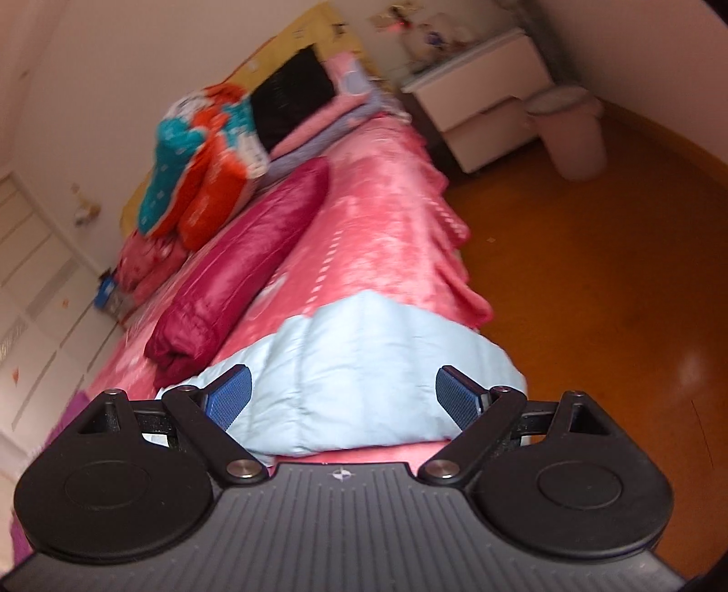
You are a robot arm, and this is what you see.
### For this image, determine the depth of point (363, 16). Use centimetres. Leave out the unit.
96.0

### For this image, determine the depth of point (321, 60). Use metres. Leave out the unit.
1.050

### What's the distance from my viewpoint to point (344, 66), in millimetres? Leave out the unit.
1024

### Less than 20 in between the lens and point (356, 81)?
nope

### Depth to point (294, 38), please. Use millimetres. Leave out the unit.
1045

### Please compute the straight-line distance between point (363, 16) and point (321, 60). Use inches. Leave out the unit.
10.0

